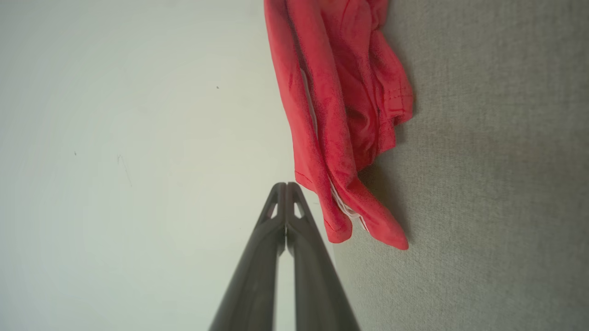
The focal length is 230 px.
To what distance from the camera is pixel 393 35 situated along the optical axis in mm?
159

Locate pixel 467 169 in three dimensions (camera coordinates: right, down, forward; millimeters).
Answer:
(100, 3, 127)

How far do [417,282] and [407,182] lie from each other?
0.268ft

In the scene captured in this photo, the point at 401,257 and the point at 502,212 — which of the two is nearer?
the point at 502,212

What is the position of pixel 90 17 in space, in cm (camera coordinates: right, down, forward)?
(-35.6, -26.3, 38.0)

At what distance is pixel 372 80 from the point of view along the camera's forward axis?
0.156m

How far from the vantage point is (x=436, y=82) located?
0.453 ft

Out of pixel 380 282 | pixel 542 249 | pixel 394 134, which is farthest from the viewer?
pixel 380 282

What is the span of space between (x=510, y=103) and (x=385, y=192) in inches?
4.63

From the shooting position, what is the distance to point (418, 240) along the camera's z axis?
0.171 metres

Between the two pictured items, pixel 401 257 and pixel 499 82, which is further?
pixel 401 257

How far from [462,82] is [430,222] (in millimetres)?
93

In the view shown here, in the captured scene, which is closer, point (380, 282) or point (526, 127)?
point (526, 127)

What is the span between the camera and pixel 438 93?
0.453ft

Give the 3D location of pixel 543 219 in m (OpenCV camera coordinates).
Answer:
(0.111, 0.024, 0.094)

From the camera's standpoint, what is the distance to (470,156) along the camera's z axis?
0.125 metres

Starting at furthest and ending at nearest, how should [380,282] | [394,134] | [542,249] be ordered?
[380,282], [394,134], [542,249]

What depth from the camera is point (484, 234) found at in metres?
0.121

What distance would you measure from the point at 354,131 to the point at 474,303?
0.430ft

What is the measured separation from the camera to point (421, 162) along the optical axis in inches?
6.26

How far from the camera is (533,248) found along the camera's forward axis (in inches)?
3.89
